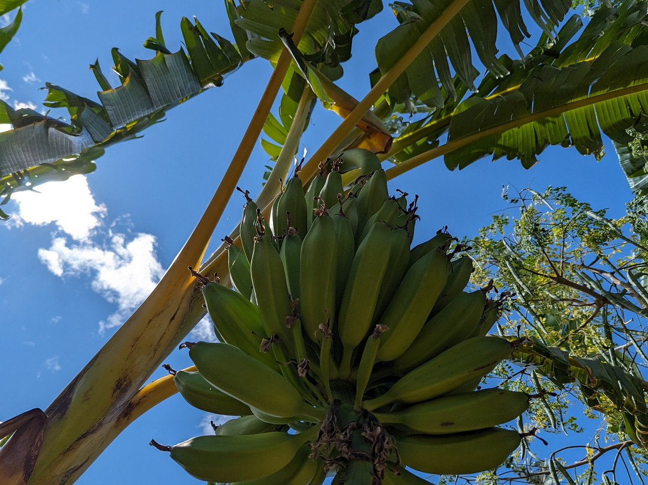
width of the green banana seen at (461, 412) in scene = 1.3 inches
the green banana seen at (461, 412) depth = 18.3 inches
